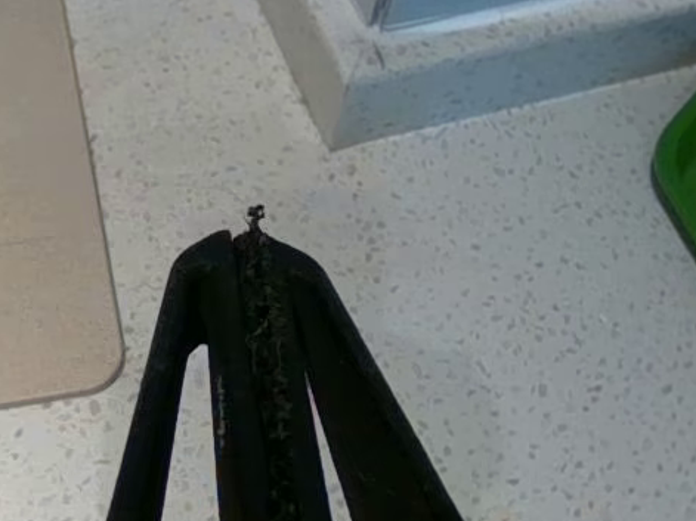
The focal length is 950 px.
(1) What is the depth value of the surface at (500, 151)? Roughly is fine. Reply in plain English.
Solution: I'd say 39cm.
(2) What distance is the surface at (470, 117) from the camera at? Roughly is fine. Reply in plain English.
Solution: Depth: 40cm.
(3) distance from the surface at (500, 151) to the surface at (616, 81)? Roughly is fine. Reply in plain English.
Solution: I get 6cm.
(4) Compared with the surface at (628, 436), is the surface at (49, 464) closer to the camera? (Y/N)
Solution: Y
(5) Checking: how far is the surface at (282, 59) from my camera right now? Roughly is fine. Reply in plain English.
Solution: Approximately 39cm.
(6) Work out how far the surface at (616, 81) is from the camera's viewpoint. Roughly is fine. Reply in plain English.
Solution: 42cm or so.
